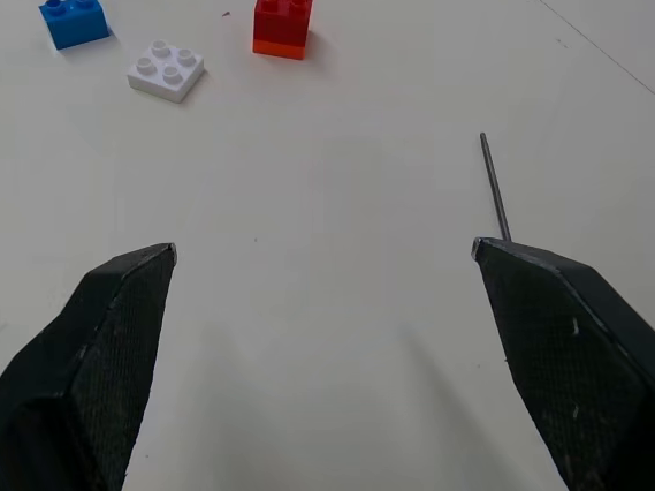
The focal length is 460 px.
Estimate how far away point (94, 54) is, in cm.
26.7
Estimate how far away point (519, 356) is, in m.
0.083
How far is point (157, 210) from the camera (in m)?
0.214
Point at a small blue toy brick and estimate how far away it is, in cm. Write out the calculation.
Location: (75, 21)
Edges: (48, 26), (101, 11)
Size in the image = √((101 − 48)² + (26 − 11)²) = 55 px
True size ≈ 3.0 cm
Distance from the camera = focal length × true size / size in the image = 460 × 3.0 / 55 = 25.1 cm
